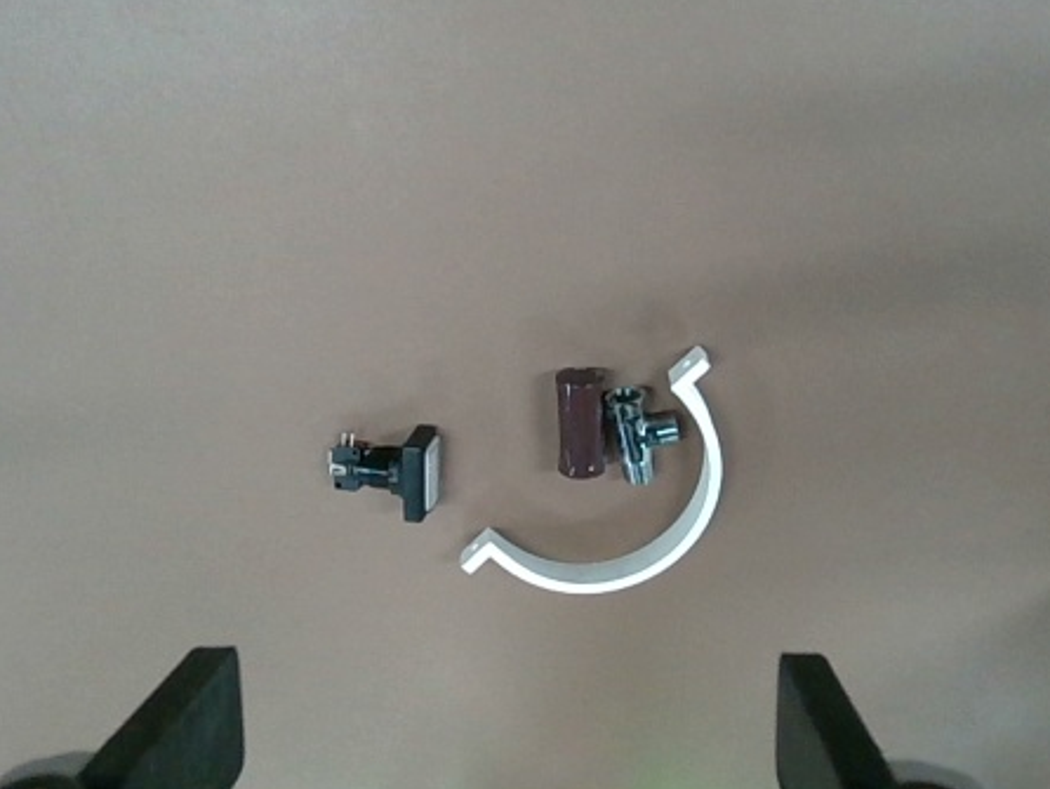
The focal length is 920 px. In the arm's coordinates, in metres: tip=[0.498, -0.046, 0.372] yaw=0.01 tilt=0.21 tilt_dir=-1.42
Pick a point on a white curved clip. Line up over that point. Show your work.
White curved clip: pixel (617, 573)
Going straight down, the gripper lands at: (525, 274)
Error right in the image ≈ 0.052 m
Error up in the image ≈ -0.191 m
Image right, in the arm's axes = (cos(yaw), sin(yaw)) = (cos(0.01), sin(0.01)) = (1.000, 0.010)
Image up, in the arm's axes = (-sin(yaw), cos(yaw)) = (-0.010, 1.000)
Move = error right × image right + error up × image up = 0.052 × (1.000, 0.010) + (-0.191) × (-0.010, 1.000) = (0.054, -0.190) m
Goal = tip + move = (0.498, -0.046) + (0.054, -0.190) = (0.552, -0.236) m
Distance to move = √(0.054² + (-0.190)²) = 0.198 m
Already lined up (within 0.02 m)? 0.198 ≥ 0.02, so no
